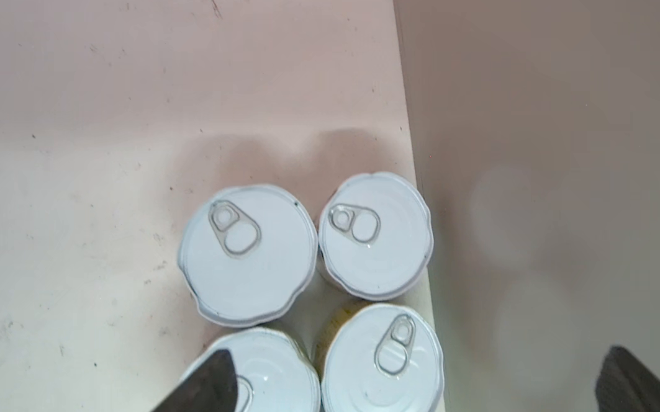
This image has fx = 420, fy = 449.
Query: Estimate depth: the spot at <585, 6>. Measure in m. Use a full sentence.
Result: The spot at <585, 6> appears at a camera distance of 0.139 m.
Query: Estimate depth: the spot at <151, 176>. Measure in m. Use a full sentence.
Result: The spot at <151, 176> appears at a camera distance of 0.318 m.
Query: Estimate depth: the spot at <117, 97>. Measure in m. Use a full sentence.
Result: The spot at <117, 97> appears at a camera distance of 0.322 m.
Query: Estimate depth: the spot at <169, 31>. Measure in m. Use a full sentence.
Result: The spot at <169, 31> appears at a camera distance of 0.332 m.
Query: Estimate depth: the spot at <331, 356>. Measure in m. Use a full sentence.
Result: The spot at <331, 356> appears at a camera distance of 0.260 m.
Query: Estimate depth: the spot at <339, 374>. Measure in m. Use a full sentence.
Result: The spot at <339, 374> appears at a camera distance of 0.259 m.
